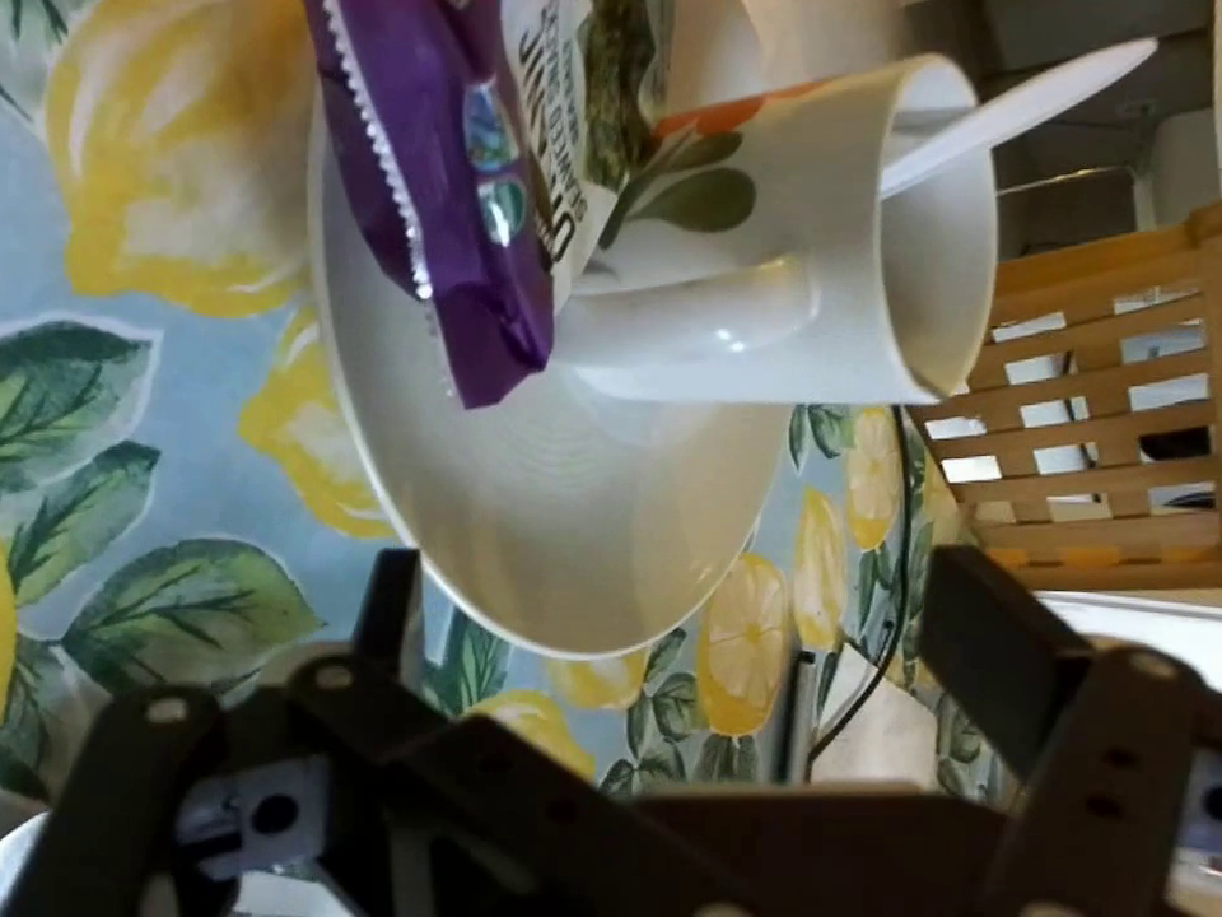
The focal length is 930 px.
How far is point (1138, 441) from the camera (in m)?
0.67
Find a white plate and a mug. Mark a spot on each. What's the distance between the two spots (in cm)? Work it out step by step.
White plate: at (573, 498), depth ≈ 27.9 cm
Mug: at (782, 291), depth ≈ 20.4 cm
Difference across the image ≈ 6.2 cm
Depth difference = 27.9 - 20.4 = 7.5 cm
Total distance = sqrt(difference across the image^2 + depth difference^2) = sqrt(6.2^2 + 7.5^2) = 9.7 cm
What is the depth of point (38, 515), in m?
0.17
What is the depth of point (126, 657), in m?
0.19
